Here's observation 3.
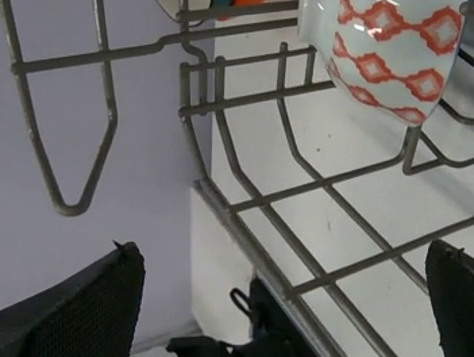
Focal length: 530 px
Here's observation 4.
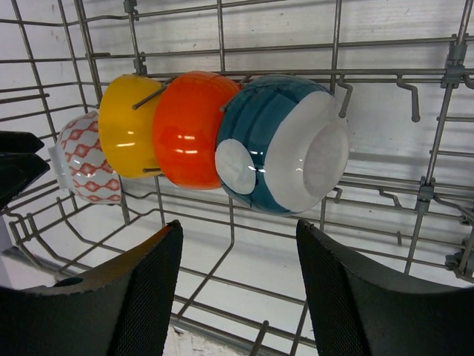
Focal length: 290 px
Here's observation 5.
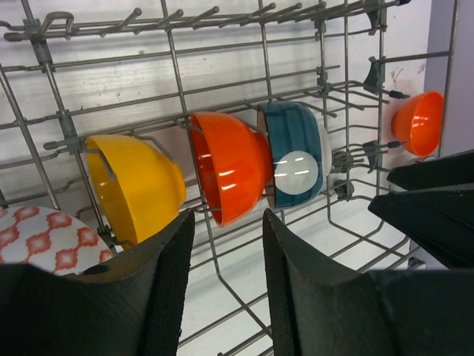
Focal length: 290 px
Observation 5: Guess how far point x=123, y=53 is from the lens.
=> 11.4 inches
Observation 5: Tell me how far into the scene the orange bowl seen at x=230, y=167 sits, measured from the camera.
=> 9.1 inches
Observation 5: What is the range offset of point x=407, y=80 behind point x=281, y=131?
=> 11.0 inches
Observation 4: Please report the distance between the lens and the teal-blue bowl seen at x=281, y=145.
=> 7.3 inches
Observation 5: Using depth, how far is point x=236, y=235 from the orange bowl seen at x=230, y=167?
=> 7.4 inches
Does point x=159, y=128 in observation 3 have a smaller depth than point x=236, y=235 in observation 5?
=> No
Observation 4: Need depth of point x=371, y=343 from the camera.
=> 2.6 inches
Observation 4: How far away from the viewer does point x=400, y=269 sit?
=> 12.8 inches
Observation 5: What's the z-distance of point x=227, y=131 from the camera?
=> 9.5 inches
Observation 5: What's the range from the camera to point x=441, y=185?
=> 8.7 inches
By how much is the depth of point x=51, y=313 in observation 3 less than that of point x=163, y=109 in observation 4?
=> 4.9 inches
